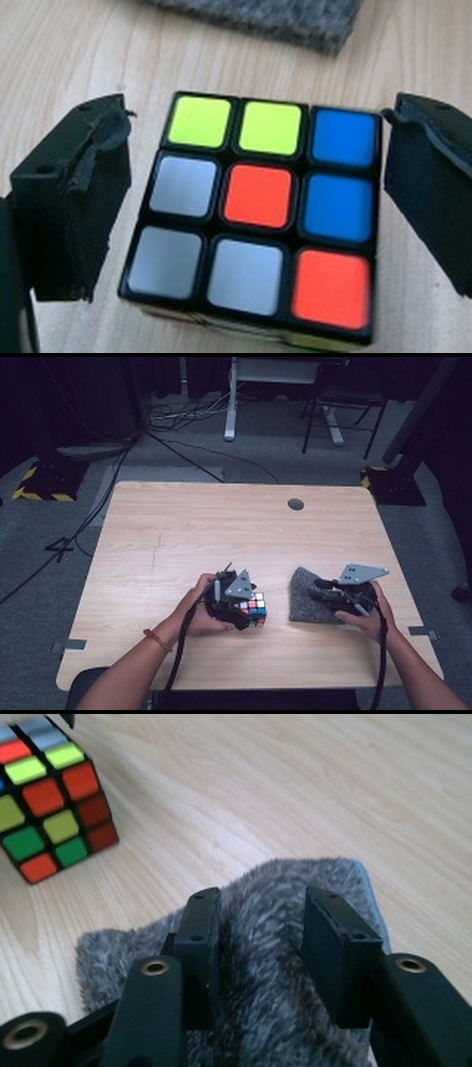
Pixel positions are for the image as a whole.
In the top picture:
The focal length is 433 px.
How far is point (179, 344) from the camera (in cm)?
13.8
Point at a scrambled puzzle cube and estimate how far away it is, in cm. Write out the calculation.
Position in the image: (257, 218)
Edges: (140, 208), (376, 234)
Apparent size = √((376 - 140)² + (234 - 208)²) = 237 px
Real size ≈ 5.7 cm
Depth = focal length · real size / apparent size = 433 · 5.7 / 237 = 10.4 cm
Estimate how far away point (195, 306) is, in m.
0.096
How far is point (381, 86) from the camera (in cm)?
18.0
